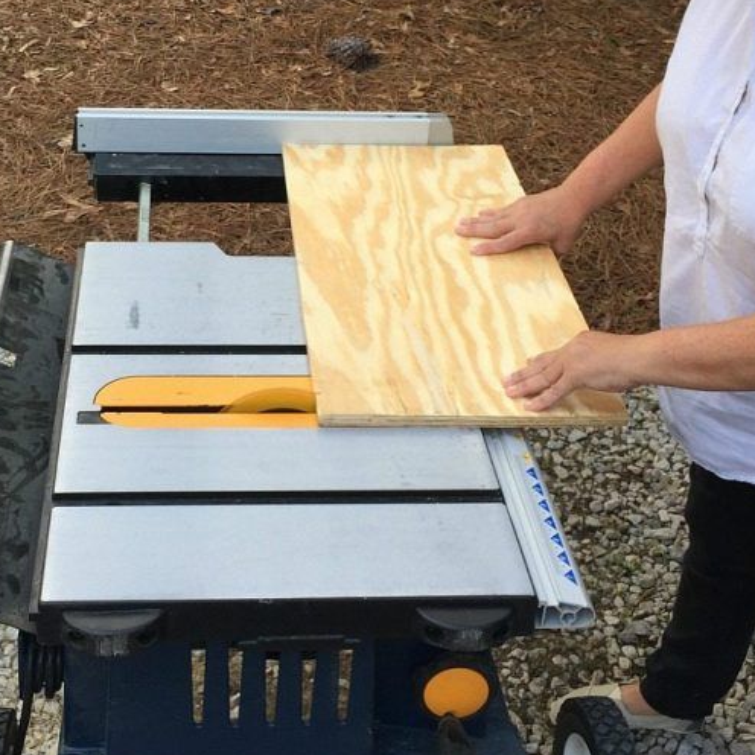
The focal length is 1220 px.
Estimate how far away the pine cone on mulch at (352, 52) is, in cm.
457.4
